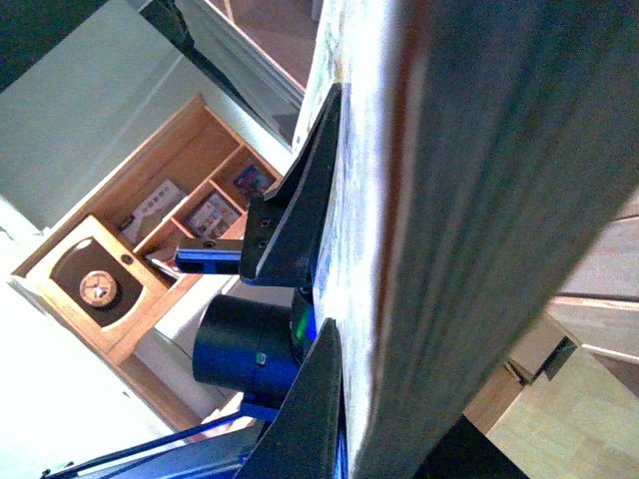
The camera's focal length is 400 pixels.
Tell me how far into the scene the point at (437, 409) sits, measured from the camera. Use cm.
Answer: Roughly 6.7 cm.
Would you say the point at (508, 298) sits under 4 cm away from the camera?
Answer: nope
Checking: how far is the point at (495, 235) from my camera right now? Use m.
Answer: Roughly 0.089 m.
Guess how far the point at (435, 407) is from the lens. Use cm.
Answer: Depth: 6.7 cm.
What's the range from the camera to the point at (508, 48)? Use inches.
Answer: The point at (508, 48) sits about 3.3 in away.
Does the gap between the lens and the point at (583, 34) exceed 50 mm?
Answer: yep
